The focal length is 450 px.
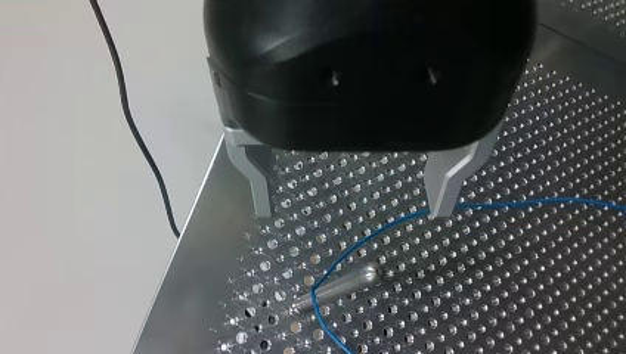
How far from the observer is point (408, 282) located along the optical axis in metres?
0.418

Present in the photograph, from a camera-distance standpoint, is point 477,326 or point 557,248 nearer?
point 477,326

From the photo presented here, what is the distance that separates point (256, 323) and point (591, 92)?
1.660 ft

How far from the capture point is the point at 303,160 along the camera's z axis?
423 mm

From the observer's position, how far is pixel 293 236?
395mm

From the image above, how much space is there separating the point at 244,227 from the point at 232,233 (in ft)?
0.037

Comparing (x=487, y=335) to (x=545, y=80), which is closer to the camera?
(x=487, y=335)

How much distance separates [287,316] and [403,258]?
122 mm

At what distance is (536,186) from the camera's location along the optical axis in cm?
49.6

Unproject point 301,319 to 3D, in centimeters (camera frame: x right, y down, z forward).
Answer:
(-1.4, 10.7, 37.4)

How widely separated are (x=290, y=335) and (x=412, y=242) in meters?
0.146

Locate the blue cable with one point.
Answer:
[366, 238]

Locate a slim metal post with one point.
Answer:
(340, 282)

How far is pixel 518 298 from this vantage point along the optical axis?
17.36 inches

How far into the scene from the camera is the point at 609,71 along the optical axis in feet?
1.954

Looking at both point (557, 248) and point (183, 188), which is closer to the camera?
point (183, 188)

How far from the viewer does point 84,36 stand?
44.9 centimetres

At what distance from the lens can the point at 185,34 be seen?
0.472 m

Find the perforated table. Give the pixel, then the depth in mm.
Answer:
[517, 294], 441 mm

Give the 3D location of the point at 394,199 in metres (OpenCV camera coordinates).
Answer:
(0.075, 0.009, 0.438)
